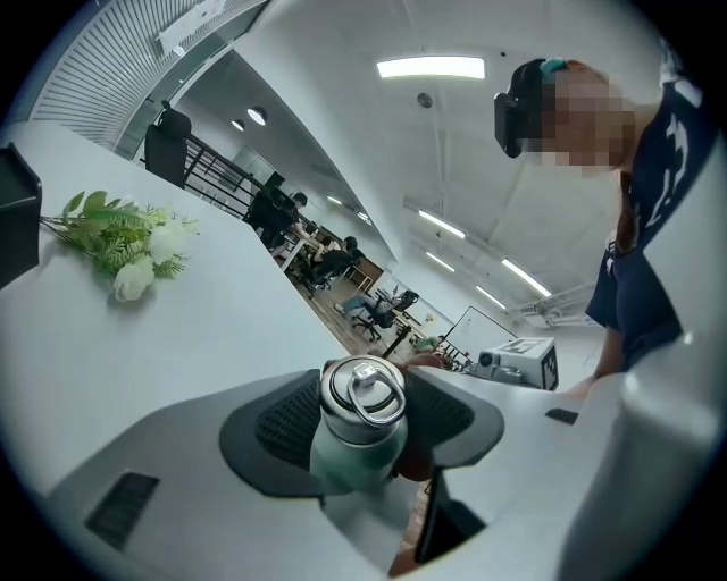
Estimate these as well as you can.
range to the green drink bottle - 0.07 meters
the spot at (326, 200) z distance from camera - 5.83 meters
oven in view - no
